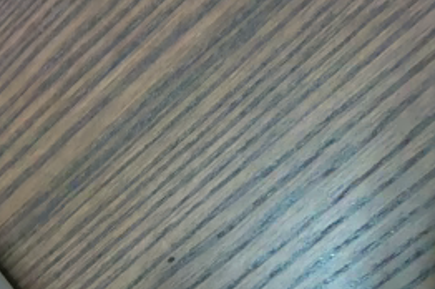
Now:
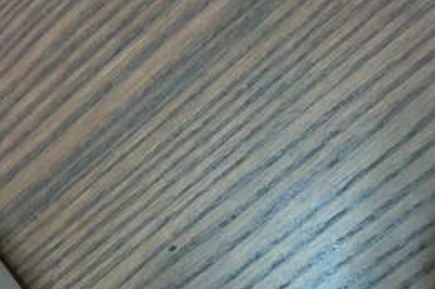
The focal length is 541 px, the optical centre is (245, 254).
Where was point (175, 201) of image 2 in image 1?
[173, 213]
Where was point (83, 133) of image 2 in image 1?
[82, 147]
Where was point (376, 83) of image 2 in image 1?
[369, 92]
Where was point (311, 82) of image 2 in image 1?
[305, 92]
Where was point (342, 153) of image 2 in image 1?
[337, 162]
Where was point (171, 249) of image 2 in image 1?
[170, 261]
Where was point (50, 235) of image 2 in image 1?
[51, 248]
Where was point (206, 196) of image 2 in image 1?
[204, 207]
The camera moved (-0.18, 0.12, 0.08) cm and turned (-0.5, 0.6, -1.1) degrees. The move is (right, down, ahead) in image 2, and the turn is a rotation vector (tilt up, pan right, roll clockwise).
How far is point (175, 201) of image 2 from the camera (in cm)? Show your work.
Match in image 1: (173, 213)
Lens distortion: small
Corrected for the turn = (173, 213) rotated by (0.5, -0.6, 1.1) degrees = (168, 207)
Shift in x = 168 - 175 = -7 px, too small to triangulate
Depth by eye ≈ 12.2 cm
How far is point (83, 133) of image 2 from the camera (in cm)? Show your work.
Match in image 1: (82, 147)
Lens distortion: small
Corrected for the turn = (82, 147) rotated by (0.5, -0.6, 1.1) degrees = (78, 139)
Shift in y = 139 - 133 = 6 px, too small to triangulate
Depth by eye ≈ 13.0 cm
